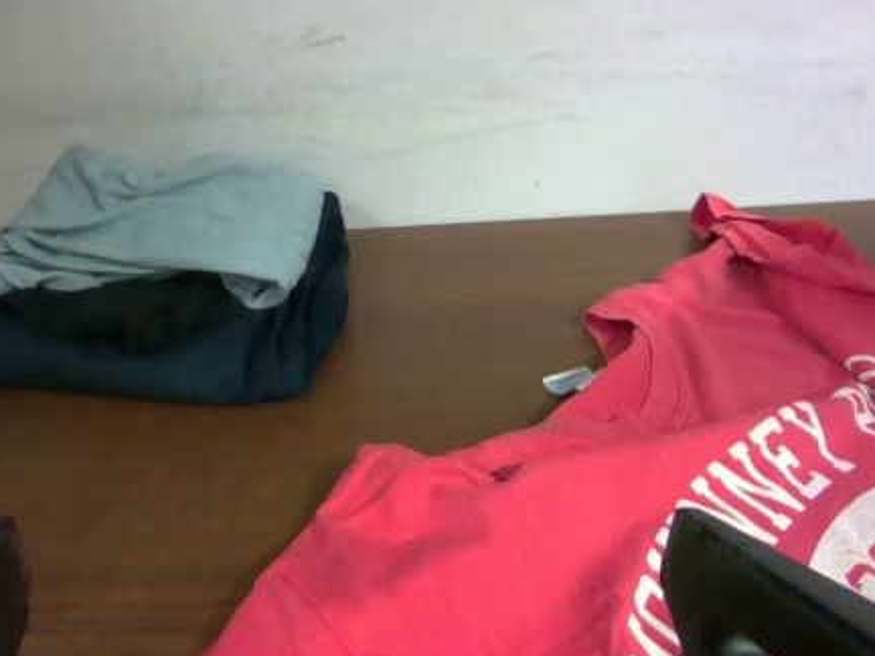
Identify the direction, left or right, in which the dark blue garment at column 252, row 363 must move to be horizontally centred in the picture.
Right.

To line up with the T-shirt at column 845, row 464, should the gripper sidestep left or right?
Right.

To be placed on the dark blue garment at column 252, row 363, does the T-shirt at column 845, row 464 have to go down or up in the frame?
Up.

